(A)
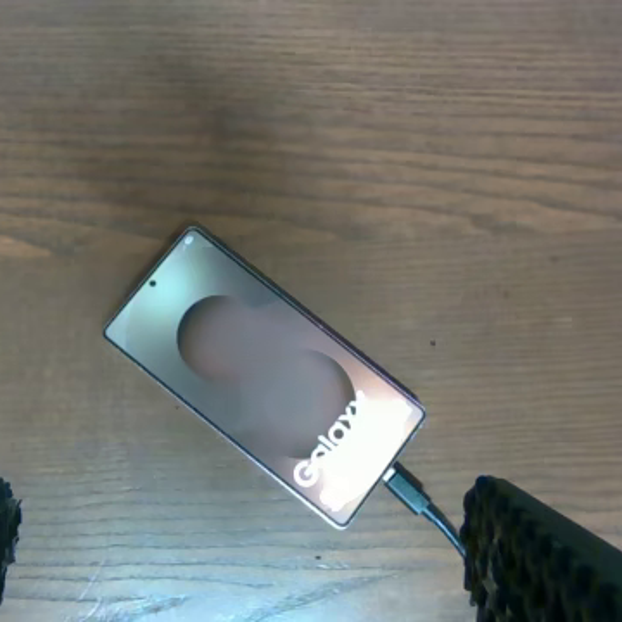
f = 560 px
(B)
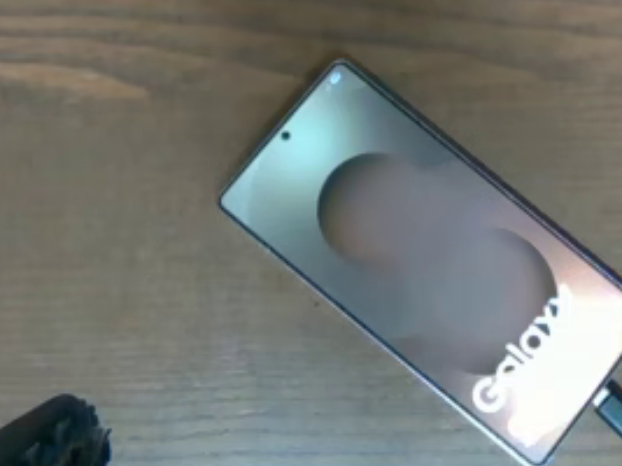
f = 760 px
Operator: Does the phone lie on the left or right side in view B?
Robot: right
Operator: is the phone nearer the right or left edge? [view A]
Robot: left
